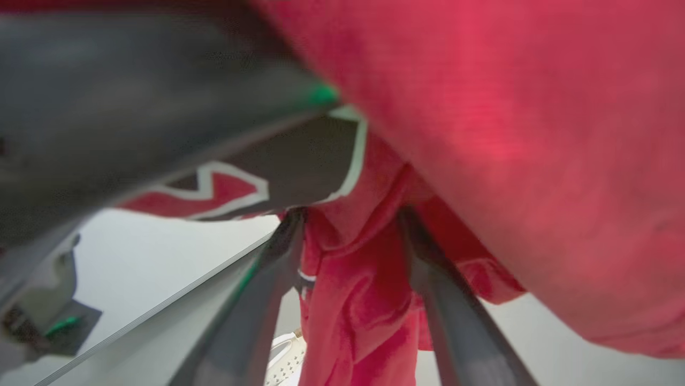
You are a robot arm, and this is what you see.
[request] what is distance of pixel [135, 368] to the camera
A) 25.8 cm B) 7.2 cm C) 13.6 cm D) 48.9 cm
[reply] D) 48.9 cm
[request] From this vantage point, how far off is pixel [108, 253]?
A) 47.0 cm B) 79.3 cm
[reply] A) 47.0 cm
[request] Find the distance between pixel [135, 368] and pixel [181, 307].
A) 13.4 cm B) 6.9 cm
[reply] A) 13.4 cm
